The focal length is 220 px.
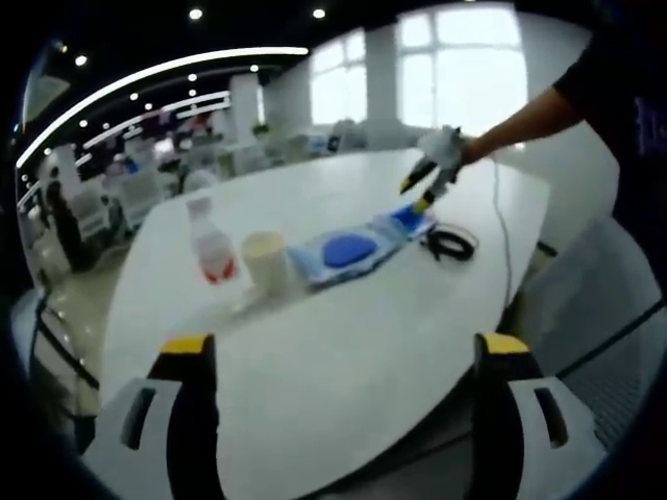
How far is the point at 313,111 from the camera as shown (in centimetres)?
391.4

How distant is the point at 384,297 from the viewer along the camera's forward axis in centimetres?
32.2

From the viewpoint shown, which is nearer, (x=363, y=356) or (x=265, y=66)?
(x=363, y=356)

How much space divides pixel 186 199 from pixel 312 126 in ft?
13.090

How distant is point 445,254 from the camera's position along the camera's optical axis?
0.399m

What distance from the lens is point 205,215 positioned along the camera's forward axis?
0.231m

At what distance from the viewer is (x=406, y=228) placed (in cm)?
48.9

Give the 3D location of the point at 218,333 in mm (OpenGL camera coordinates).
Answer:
(-174, -126, -258)

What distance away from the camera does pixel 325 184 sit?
801mm

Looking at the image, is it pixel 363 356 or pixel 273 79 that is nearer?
pixel 363 356

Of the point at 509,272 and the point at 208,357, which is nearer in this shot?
the point at 208,357

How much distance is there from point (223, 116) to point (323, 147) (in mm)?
3579

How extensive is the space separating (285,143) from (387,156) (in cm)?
211.3

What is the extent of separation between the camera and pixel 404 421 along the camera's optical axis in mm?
163

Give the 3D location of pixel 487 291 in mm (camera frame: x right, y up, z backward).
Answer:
(246, -79, -311)

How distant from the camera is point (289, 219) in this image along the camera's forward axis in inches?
22.06

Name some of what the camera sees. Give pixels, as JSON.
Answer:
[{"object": "big windows", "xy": [469, 73]}]
